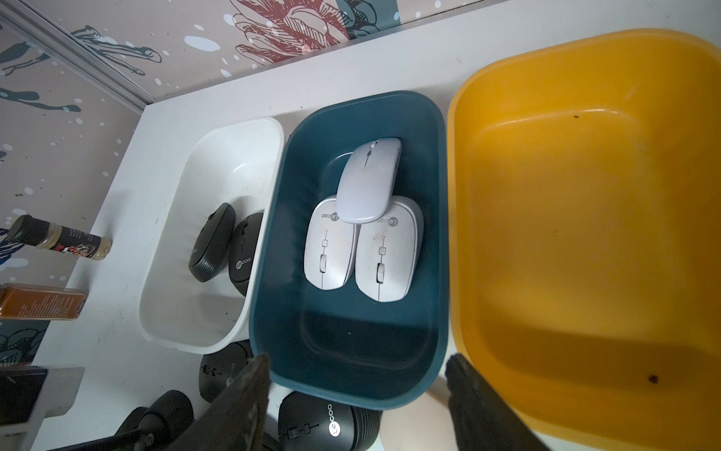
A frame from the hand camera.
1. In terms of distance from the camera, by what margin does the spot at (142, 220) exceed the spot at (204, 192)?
95 mm.
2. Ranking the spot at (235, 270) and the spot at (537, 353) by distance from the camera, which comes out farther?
The spot at (235, 270).
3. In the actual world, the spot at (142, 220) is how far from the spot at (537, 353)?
588 mm.
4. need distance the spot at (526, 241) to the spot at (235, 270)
297 mm.
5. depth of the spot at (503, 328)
205 mm.
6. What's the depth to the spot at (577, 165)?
222 mm.
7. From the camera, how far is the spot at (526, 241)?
218 mm.
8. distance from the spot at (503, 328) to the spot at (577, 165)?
149 mm.
